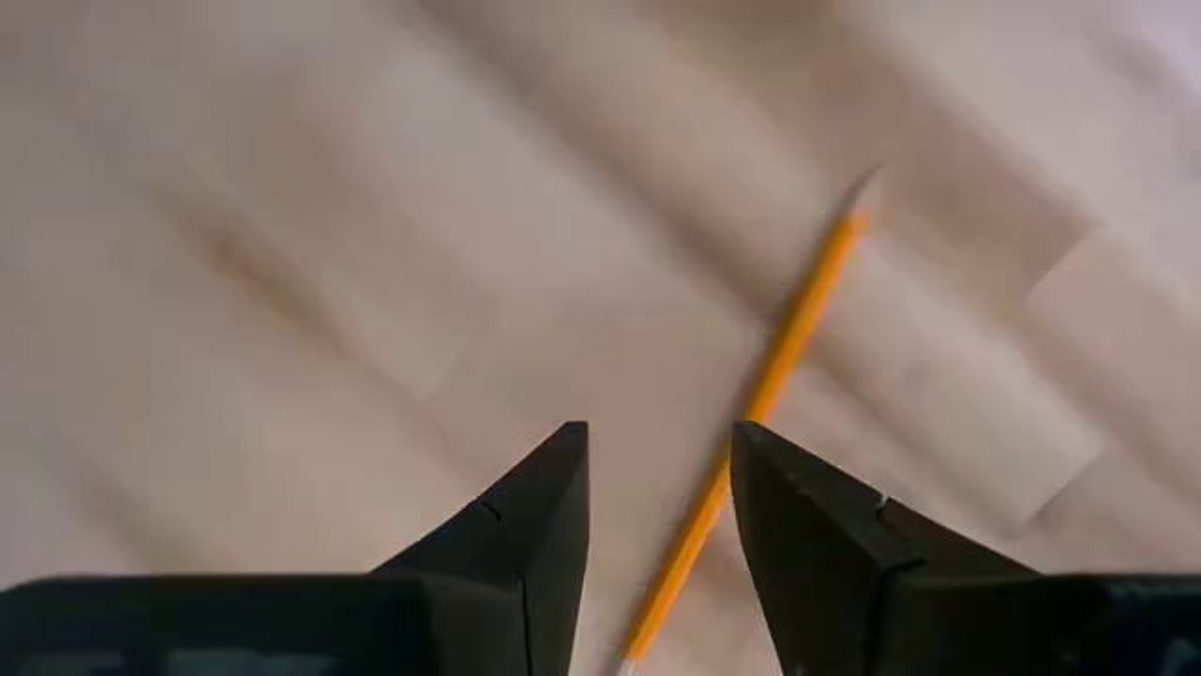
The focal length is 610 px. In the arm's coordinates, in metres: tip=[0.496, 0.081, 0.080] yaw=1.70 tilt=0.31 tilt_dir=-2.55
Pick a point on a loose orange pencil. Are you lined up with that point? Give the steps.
Loose orange pencil: pixel (768, 387)
Spot straight below the gripper: (684, 380)
Gap right in the picture ≈ 0.025 m
Gap up in the picture ≈ -0.001 m
Picture right, in the arm's axes = (cos(yaw), sin(yaw)) = (cos(1.70), sin(1.70)) = (-0.129, 0.992)
Picture up, in the arm's axes = (-sin(yaw), cos(yaw)) = (-0.992, -0.129)
Move = gap right × picture right + gap up × picture up = 0.025 × (-0.129, 0.992) + (-0.001) × (-0.992, -0.129) = (-0.002, 0.025) m
New position = tip + move = (0.496, 0.081) + (-0.002, 0.025) = (0.494, 0.106) m
Distance to move = √((-0.002)² + 0.025²) = 0.025 m
Lined up (within 0.02 m)? 0.025 ≥ 0.02, so no
